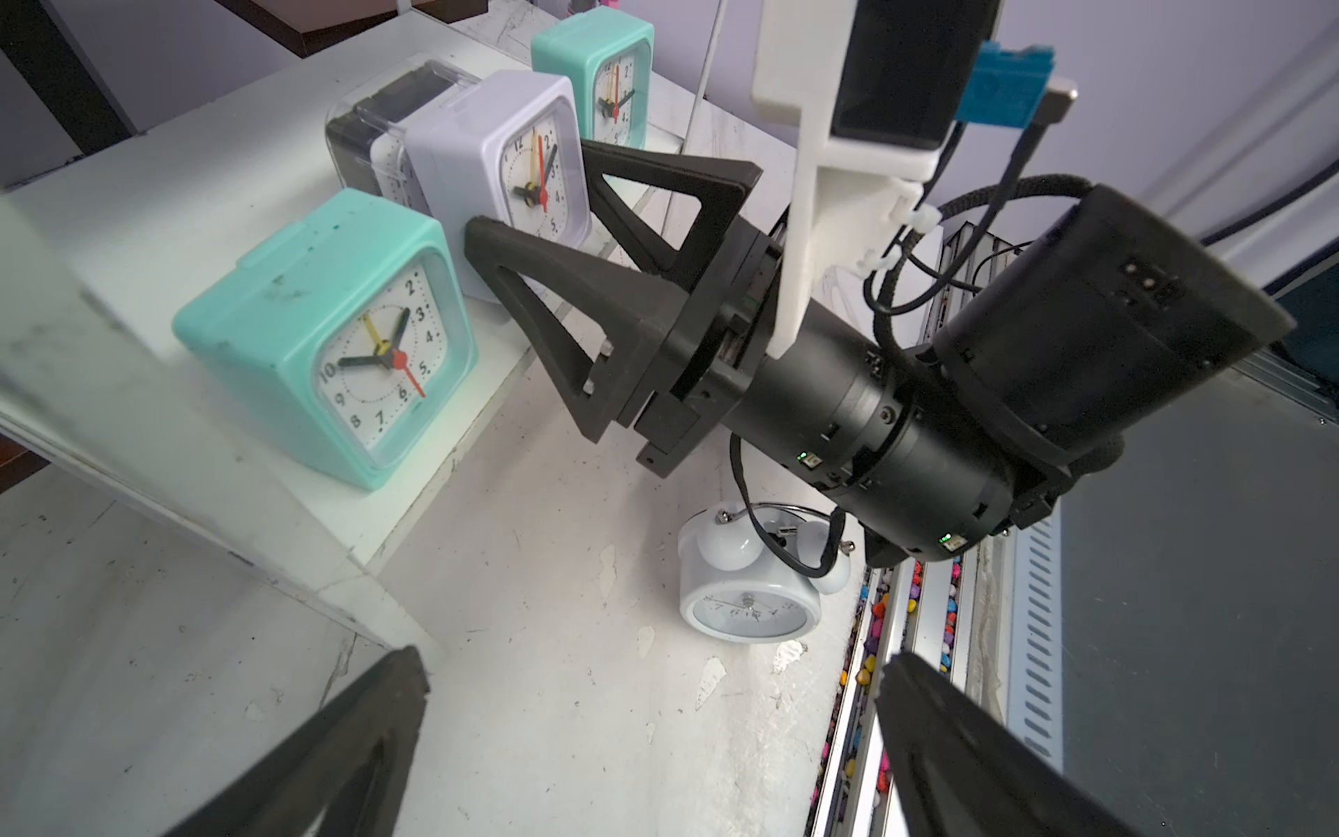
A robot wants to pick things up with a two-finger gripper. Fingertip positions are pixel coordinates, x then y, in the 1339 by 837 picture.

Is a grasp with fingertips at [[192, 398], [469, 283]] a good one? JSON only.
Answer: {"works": true}

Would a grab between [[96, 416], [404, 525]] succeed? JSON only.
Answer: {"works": false, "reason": "slips"}

